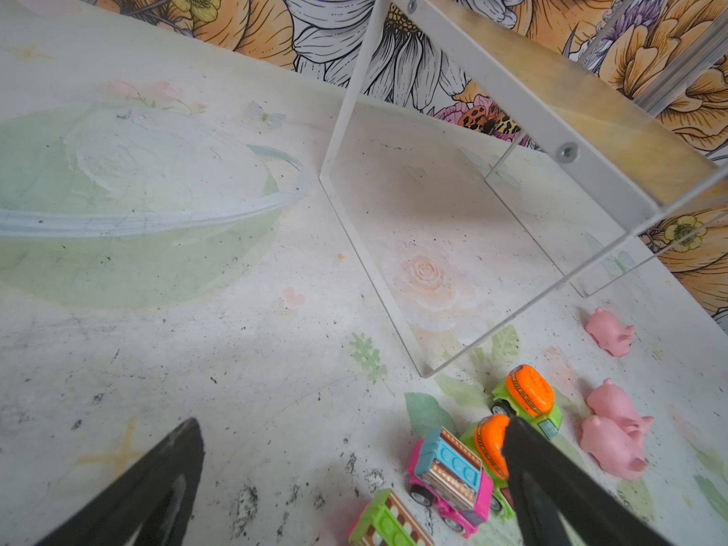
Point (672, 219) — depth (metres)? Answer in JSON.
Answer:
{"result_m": 0.632}
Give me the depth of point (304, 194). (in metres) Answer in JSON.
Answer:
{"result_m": 0.288}
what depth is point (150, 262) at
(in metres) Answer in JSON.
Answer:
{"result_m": 0.191}
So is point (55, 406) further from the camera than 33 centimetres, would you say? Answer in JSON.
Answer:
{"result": false}
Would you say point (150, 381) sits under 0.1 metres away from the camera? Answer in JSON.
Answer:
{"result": false}
